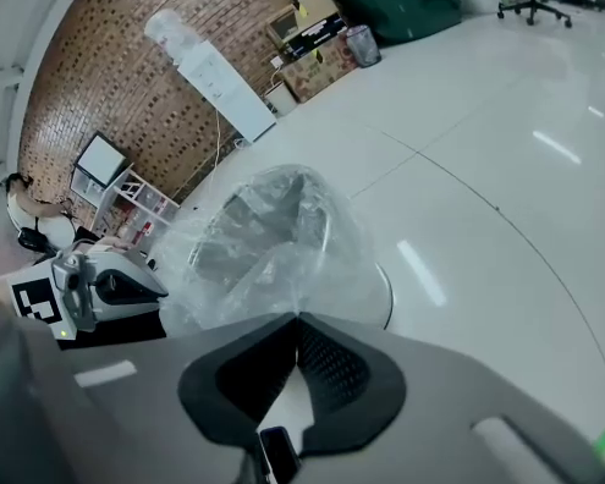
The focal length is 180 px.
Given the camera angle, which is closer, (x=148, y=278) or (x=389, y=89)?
(x=148, y=278)

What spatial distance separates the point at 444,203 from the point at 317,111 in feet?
3.271

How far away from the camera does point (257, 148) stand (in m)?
1.254

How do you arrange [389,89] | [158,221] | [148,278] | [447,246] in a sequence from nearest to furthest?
[148,278]
[447,246]
[389,89]
[158,221]

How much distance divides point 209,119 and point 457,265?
207.8 cm

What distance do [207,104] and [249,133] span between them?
629mm

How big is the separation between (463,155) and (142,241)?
268.4 cm

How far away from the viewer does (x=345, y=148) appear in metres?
0.659

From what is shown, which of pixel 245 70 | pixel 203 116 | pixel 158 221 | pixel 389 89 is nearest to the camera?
pixel 389 89

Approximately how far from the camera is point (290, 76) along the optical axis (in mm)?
1059

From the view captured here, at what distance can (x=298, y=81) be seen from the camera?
3.597 feet

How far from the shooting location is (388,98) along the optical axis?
0.658 metres

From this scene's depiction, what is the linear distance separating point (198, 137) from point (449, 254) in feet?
6.963

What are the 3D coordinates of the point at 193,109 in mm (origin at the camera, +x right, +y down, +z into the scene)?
(-1043, -1246, 1334)

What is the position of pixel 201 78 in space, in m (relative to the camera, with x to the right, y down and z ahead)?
(-0.728, -1.149, 0.914)

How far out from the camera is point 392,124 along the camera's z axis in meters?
0.568

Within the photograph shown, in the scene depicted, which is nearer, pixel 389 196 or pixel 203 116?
pixel 389 196

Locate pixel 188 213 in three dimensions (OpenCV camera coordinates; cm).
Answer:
(-103.7, -24.6, 150.3)

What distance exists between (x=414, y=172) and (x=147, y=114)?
222.7 cm

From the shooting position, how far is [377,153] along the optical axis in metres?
0.551

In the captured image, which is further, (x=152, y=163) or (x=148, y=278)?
(x=152, y=163)

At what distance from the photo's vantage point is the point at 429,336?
281 millimetres

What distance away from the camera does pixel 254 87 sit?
53.34 inches
